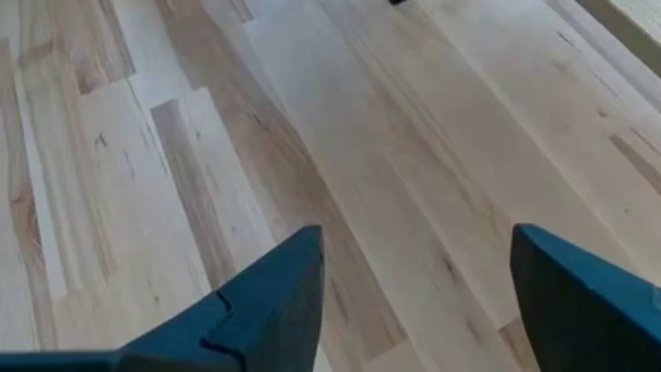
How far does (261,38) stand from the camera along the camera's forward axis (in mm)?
403

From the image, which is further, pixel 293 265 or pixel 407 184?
pixel 407 184

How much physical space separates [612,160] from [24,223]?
14.96 inches

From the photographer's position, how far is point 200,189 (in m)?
0.34

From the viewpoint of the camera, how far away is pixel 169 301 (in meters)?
0.31

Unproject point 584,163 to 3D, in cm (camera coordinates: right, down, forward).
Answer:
(16.3, -1.4, 31.4)

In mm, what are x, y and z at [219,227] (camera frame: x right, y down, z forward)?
(-68, 25, 328)

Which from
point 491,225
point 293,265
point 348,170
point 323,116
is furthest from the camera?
point 323,116

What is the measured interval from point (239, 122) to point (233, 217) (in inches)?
2.89

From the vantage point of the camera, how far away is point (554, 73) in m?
0.35

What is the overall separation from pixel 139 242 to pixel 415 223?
0.17m

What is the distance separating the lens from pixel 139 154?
1.193 ft

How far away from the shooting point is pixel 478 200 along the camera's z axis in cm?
31.3

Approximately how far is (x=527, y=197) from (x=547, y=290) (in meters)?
0.24

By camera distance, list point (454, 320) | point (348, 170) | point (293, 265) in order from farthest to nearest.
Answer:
point (348, 170)
point (454, 320)
point (293, 265)

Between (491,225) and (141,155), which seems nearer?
(491,225)

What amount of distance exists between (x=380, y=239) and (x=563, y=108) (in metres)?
0.16

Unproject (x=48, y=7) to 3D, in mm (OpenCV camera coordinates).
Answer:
(-240, -153, 451)

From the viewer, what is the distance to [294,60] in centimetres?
38.8

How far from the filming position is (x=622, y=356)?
0.07 meters

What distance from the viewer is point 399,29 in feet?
1.28

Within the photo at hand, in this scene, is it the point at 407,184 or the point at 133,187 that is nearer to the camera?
the point at 407,184

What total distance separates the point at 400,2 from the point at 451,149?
14.6cm
